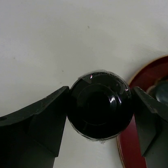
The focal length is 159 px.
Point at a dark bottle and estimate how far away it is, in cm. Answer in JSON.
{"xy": [99, 113], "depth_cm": 11.7}
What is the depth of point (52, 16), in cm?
34.9
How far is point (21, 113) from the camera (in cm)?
8.4
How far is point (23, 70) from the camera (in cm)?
30.7
